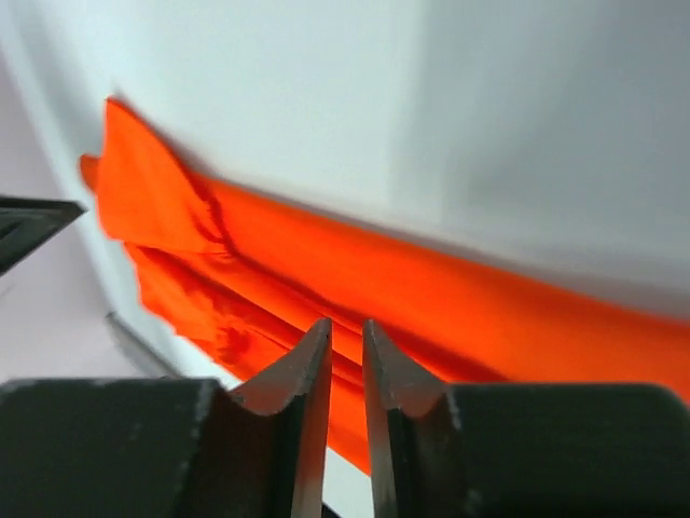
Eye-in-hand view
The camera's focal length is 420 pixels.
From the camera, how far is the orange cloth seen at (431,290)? 20.3 centimeters
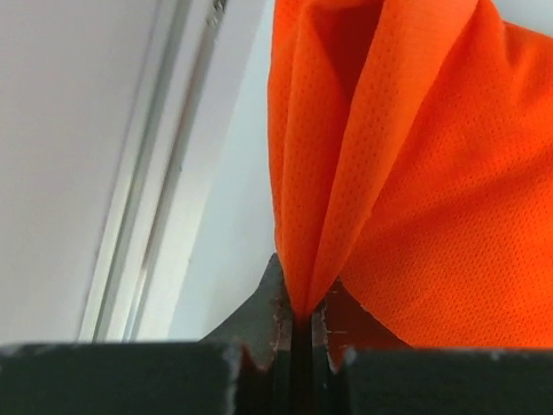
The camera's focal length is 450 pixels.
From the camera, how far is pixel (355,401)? 3.2 centimeters
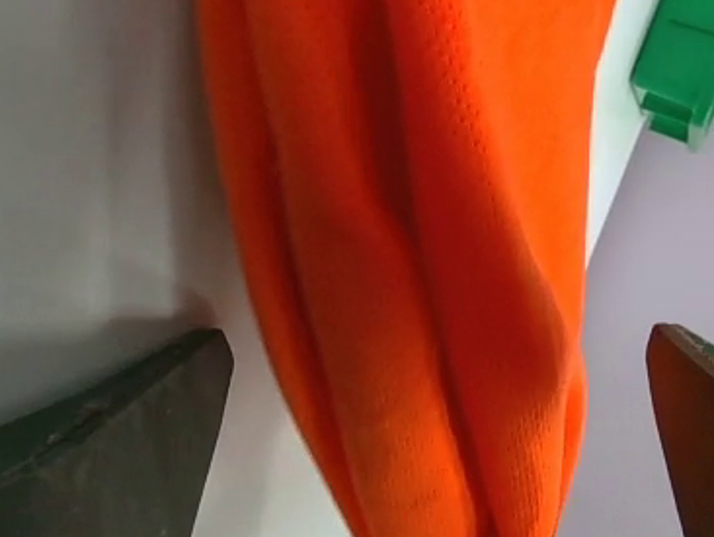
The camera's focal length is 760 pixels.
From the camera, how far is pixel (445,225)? 10.7 centimeters
